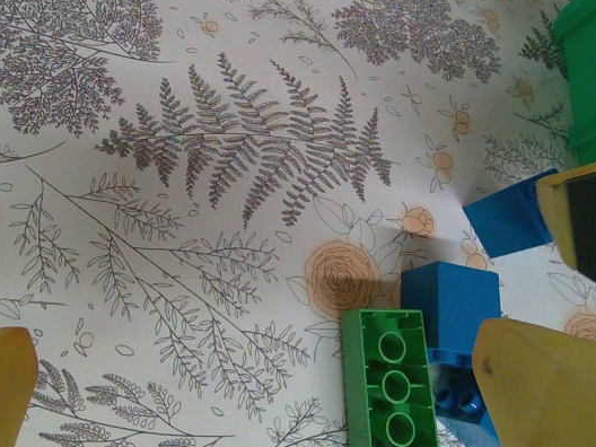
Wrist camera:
If the image were flipped only top to bottom, which side of the green lego at (388, 389) would the blue lego at (506, 218) be on, left or right?
a: right
b: left
Answer: a
In the camera image, which way should you move to go from the green lego at (388, 389) toward the blue lego at (506, 218), right or left?
a: right
b: left
Answer: a
Counting pixel rows from the top of the image, which of the blue lego at (506, 218) or the green lego at (388, 389) has the lower row index?
a: the green lego
b: the blue lego
Answer: b
